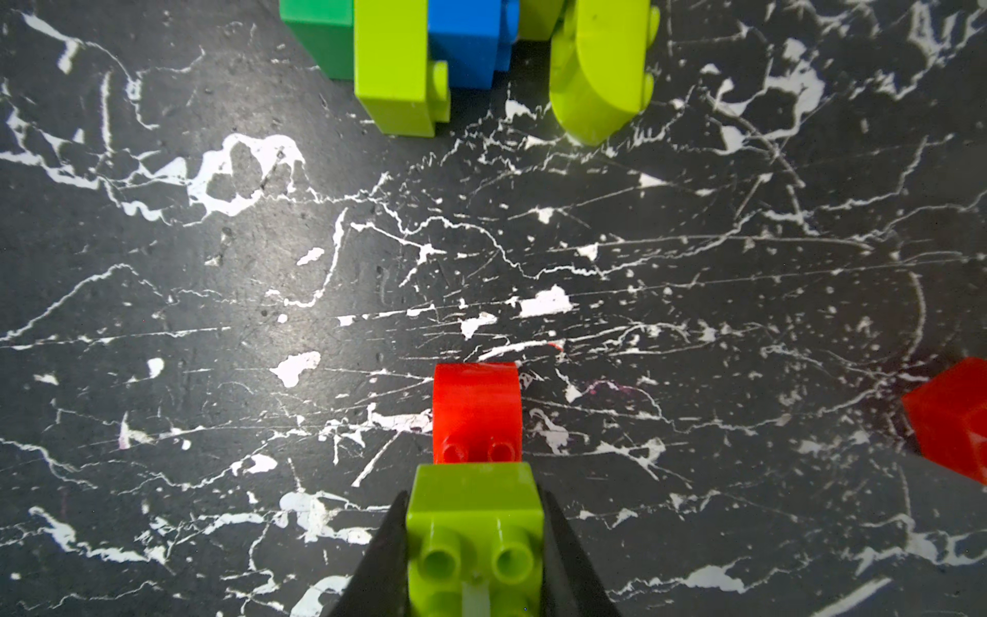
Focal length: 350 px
<question>In 3D, how far are the fingertips from the lime green lego brick seen at <474, 521>?</question>
<answer>0.8 in.</answer>
